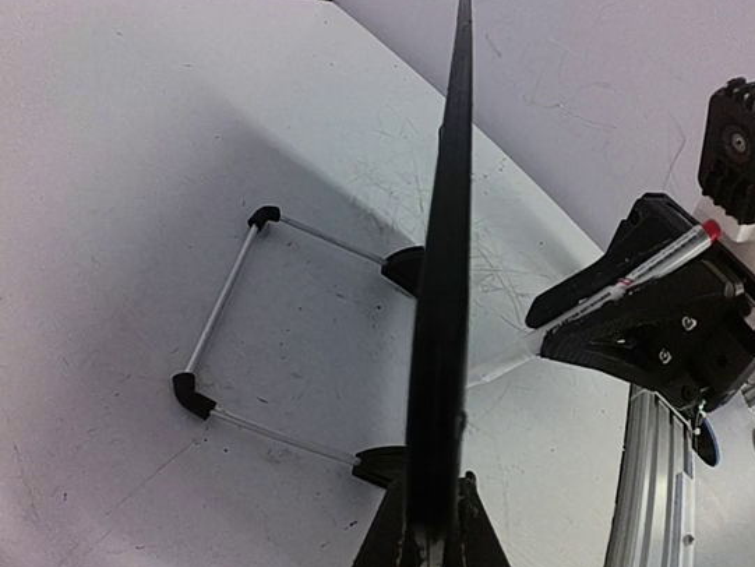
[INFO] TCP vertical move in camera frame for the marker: up
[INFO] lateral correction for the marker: right
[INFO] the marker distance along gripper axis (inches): 4
